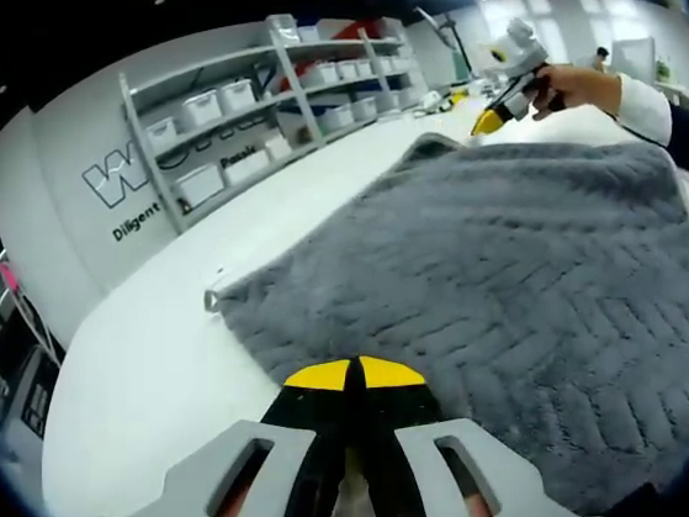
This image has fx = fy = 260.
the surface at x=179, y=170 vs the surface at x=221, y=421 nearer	surface at x=221, y=421
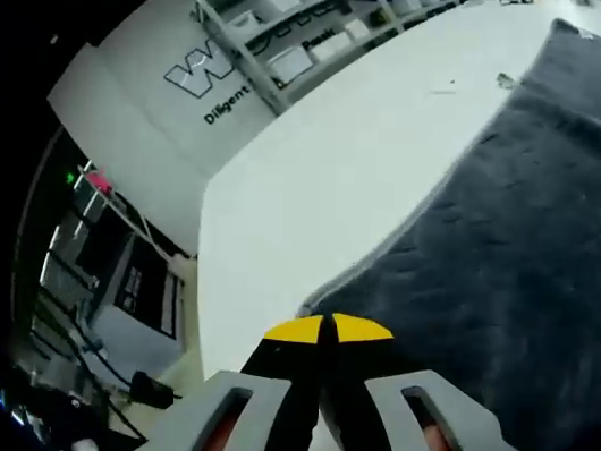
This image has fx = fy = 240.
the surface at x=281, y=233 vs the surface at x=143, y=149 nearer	surface at x=281, y=233
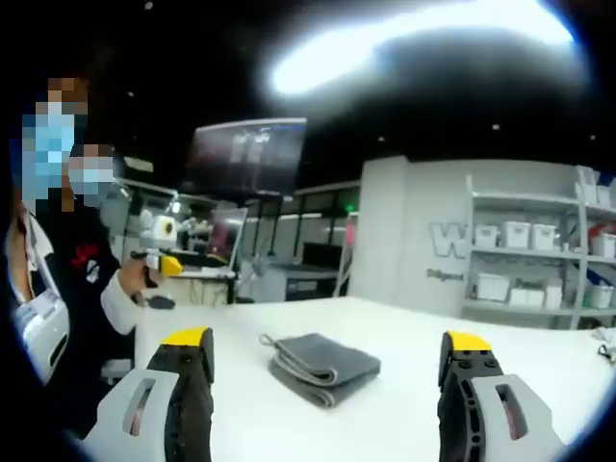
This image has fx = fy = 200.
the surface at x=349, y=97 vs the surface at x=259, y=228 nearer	surface at x=349, y=97
